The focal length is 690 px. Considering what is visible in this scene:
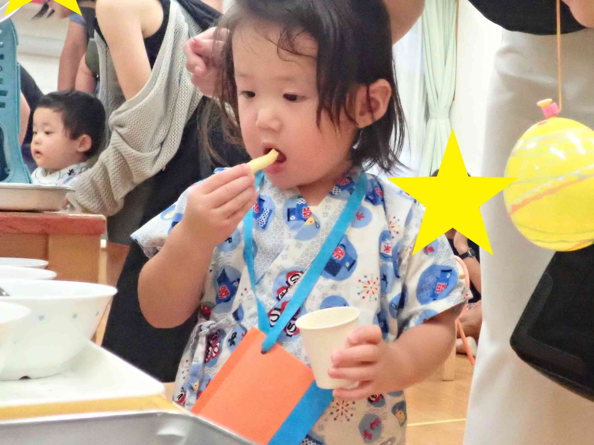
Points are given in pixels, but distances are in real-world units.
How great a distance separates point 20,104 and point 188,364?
56 centimetres

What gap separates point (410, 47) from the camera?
5998 mm

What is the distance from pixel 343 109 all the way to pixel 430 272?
26 centimetres

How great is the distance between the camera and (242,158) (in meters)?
1.33

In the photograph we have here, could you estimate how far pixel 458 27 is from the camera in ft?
19.6

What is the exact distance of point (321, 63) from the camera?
93cm

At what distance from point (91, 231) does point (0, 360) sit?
24.6 inches

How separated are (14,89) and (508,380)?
3.02 ft

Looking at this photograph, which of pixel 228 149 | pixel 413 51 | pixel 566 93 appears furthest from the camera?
pixel 413 51

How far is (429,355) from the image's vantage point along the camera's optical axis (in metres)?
0.93

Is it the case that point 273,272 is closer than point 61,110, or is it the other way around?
point 273,272

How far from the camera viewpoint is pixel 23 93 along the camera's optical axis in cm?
269

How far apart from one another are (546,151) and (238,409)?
1.68 ft

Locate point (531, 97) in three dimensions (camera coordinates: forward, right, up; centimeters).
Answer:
(93, 32, 17)

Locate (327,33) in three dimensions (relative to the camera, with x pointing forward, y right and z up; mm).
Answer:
(934, 42, 259)

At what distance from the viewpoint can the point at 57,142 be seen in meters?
2.02

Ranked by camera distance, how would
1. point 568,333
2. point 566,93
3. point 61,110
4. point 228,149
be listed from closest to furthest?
point 568,333 → point 566,93 → point 228,149 → point 61,110

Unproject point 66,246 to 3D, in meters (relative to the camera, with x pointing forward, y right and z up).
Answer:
(1.00, -0.34, -0.04)

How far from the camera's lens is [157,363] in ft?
3.65

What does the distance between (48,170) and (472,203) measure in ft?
5.49

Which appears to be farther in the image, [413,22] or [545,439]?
[413,22]

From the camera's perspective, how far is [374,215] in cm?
100

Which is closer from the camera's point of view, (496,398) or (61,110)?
(496,398)
